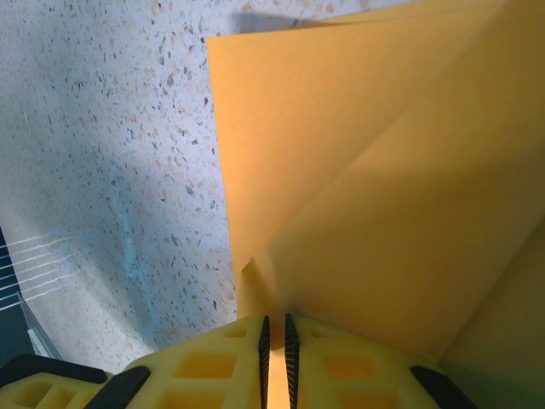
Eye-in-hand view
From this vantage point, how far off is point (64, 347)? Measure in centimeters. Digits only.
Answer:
39.0
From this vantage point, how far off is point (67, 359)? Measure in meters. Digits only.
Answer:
0.399
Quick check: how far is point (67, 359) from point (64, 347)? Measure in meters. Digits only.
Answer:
0.020
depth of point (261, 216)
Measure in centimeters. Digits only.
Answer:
8.9
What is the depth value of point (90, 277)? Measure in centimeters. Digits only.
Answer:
22.7
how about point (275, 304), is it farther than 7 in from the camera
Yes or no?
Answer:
No.
